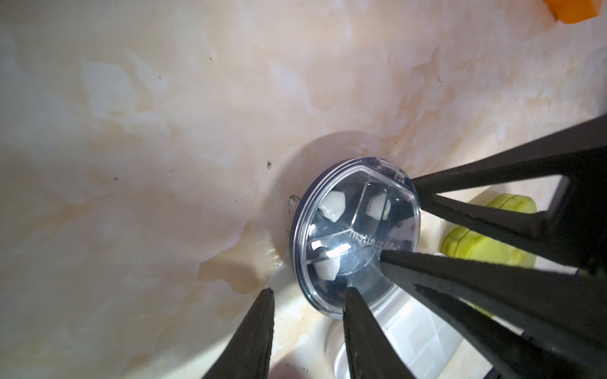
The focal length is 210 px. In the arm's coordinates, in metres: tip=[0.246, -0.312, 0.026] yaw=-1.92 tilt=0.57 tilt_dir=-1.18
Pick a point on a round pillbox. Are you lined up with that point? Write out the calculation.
Round pillbox: at (354, 230)
Going straight down, the gripper lands at: (292, 287)
Error right in the image: about 0.029 m
Error up in the image: about 0.028 m
Image right, in the arm's axes = (cos(yaw), sin(yaw)) = (cos(-1.92), sin(-1.92)) = (-0.342, -0.940)
Image up, in the arm's axes = (-sin(yaw), cos(yaw)) = (0.940, -0.342)
Move = error right * image right + error up * image up = 0.029 * (-0.342, -0.940) + 0.028 * (0.940, -0.342) = (0.016, -0.037) m
New position = tip + move = (0.246, -0.312) + (0.016, -0.037) = (0.262, -0.349) m
Distance to move = sqrt(0.016^2 + (-0.037)^2) = 0.040 m
Lined up (within 0.02 m)? 0.040 >= 0.02, so no
